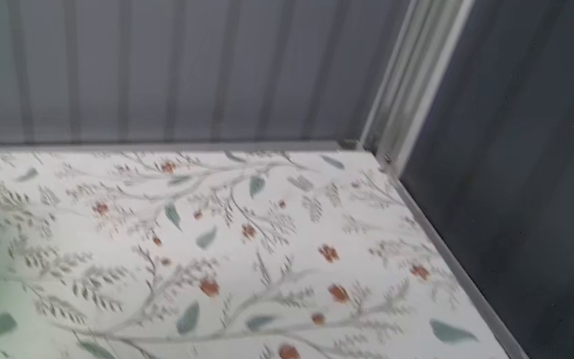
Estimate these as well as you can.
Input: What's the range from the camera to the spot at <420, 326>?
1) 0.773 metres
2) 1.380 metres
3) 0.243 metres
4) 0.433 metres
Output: 4)
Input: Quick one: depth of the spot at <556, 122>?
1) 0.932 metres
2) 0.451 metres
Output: 2)
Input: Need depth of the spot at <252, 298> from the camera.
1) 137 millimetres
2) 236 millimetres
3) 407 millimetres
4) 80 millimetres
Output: 3)
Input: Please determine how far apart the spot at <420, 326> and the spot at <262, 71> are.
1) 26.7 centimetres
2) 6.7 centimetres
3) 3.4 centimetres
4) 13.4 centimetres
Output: 1)
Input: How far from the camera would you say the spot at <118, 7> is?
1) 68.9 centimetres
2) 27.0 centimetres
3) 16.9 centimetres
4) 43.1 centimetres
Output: 4)
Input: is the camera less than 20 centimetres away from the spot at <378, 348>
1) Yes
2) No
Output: 2)
